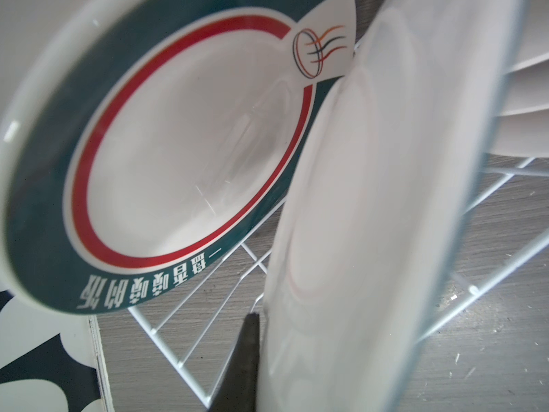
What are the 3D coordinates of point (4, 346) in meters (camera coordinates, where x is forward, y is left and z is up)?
(0.247, 0.302, -0.147)

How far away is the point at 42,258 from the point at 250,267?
0.623ft

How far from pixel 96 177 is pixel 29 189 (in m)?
0.018

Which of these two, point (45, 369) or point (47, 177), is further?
point (45, 369)

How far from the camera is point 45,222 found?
69 mm

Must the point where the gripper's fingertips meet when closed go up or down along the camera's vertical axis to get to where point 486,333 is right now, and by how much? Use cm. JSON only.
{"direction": "down", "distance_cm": 6.7}

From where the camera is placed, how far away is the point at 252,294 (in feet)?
0.833

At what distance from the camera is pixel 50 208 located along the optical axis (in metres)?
0.068

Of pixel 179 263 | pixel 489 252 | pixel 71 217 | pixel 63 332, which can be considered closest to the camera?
pixel 71 217

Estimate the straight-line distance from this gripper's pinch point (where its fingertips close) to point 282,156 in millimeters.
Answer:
96

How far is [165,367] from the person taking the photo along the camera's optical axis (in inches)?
10.80

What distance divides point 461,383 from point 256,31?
13.09 inches

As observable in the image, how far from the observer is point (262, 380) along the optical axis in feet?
0.214

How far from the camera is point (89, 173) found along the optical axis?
7.2 cm

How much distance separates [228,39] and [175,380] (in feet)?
1.094

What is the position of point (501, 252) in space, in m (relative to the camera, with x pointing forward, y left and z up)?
(0.225, -0.210, -0.040)

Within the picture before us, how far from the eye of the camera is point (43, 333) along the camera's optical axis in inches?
11.15

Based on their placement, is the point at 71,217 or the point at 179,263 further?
the point at 179,263

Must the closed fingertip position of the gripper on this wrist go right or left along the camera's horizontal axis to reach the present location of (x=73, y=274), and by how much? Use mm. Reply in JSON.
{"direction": "left", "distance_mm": 76}

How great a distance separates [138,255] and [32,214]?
56 millimetres

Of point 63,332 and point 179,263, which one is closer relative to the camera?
point 179,263

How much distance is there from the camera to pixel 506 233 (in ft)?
0.732

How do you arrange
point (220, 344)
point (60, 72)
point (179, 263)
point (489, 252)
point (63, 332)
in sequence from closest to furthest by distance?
point (60, 72)
point (179, 263)
point (489, 252)
point (220, 344)
point (63, 332)

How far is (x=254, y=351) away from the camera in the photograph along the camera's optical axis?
0.075 metres

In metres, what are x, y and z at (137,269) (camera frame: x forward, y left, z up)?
(0.121, 0.074, -0.032)

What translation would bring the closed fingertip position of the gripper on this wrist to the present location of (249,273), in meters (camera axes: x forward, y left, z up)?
(0.155, 0.023, -0.021)

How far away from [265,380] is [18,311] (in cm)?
36.6
